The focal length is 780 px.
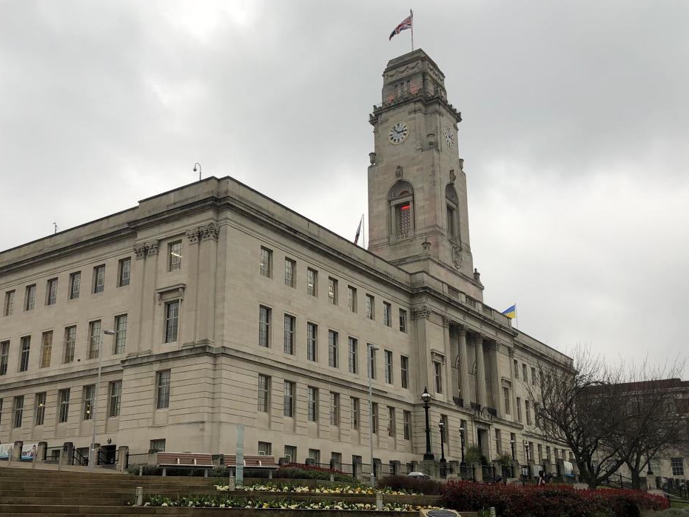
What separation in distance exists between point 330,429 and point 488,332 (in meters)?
27.9

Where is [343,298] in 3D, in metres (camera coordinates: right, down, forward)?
(-0.07, 2.89, 57.14)

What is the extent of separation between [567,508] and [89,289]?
36.5 metres

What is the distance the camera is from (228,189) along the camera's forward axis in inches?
1877

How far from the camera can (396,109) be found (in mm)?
78078

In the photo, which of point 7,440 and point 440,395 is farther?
point 440,395

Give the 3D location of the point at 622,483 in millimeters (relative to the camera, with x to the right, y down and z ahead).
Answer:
(21619, 17485, 62196)

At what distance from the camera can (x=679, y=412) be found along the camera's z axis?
5882 cm

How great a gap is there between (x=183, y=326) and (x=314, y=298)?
1078 cm

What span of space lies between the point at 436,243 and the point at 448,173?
8559 mm

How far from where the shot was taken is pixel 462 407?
6758cm

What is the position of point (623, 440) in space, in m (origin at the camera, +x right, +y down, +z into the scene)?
(17.92, 11.69, 51.42)

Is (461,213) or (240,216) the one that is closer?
(240,216)

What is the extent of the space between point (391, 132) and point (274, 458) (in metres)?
41.8

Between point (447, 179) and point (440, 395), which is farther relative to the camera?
point (447, 179)

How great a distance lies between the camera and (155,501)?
2457 cm

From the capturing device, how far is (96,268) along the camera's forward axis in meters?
54.4

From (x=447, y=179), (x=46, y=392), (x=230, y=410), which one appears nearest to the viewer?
(x=230, y=410)

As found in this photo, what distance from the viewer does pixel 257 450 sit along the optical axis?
45.4 metres

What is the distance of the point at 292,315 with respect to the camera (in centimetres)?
5130

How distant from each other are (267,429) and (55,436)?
52.2 ft

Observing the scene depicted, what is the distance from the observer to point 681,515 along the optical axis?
2933 centimetres

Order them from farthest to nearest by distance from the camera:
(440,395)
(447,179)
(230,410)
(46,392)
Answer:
(447,179) → (440,395) → (46,392) → (230,410)
